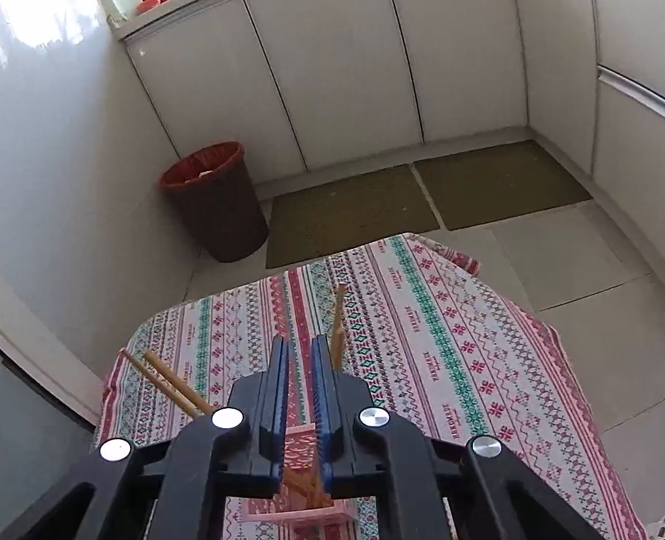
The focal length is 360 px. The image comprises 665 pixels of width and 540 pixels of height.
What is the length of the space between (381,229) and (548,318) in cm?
51.9

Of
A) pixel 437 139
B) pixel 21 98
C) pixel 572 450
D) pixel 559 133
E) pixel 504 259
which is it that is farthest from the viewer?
pixel 437 139

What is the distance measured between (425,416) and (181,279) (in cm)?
86.9

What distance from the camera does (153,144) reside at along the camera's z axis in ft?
3.156

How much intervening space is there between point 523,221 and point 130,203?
3.442 ft

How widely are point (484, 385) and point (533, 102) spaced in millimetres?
1057

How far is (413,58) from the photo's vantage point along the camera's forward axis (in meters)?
0.931

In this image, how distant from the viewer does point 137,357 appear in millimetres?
505

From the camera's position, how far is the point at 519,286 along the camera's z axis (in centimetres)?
74.5

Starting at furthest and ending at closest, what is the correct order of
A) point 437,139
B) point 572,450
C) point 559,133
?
point 437,139 → point 559,133 → point 572,450

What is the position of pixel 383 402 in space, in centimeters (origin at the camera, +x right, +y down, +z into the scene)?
(5.7, 14.4, 37.4)

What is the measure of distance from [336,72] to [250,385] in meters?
1.064

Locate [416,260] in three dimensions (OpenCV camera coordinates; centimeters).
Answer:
(12.0, -1.2, 50.5)

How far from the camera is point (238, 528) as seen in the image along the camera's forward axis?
295 mm

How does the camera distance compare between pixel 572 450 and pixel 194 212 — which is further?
pixel 194 212

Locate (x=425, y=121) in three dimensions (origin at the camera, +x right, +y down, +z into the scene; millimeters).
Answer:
(312, -479, 1083)

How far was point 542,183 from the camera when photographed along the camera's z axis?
0.963 meters

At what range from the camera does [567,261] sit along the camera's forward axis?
0.746 meters

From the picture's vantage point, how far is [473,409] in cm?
33.8

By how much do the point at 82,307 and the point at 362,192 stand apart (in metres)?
0.889

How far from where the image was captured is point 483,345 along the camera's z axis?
1.279ft

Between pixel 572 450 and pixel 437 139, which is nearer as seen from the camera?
pixel 572 450

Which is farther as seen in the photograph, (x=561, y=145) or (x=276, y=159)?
(x=276, y=159)
